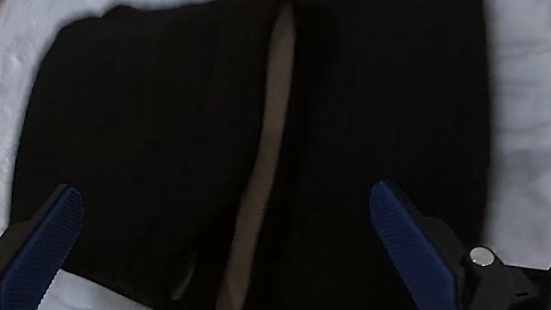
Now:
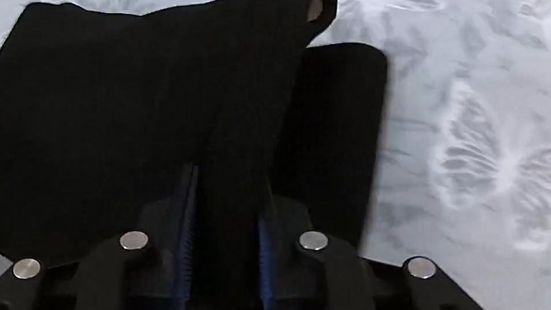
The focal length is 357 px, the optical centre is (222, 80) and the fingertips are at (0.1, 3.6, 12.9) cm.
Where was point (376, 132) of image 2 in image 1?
[485, 68]
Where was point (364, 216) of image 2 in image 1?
[491, 172]
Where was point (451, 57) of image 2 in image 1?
out of view
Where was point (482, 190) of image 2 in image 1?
out of view
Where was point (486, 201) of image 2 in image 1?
out of view
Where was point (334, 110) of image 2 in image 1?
[448, 48]
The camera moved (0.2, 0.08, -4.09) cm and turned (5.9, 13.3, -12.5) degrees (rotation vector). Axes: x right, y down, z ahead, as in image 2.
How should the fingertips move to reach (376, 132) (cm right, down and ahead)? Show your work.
Match in image 1: (485, 68)
Lens distortion: too large to triangulate
Depth ≈ 18.8 cm
Right of the camera ≈ 8.7 cm
Down from the camera ≈ 3.0 cm
From the fingertips = (right, down, depth) − fingertips = (8.7, 3.0, 18.8) − (0.1, 3.6, 12.9) = (8.6, -0.6, 5.9) cm
Between the fingers? no
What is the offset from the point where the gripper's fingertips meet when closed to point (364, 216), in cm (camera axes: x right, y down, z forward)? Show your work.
Match in image 1: (491, 172)
Lens distortion: too large to triangulate
Depth ≈ 16.6 cm
Right of the camera ≈ 7.4 cm
Down from the camera ≈ 7.1 cm
From the fingertips = (right, down, depth) − fingertips = (7.4, 7.1, 16.6) − (0.1, 3.6, 12.9) = (7.3, 3.5, 3.7) cm
Between the fingers? no
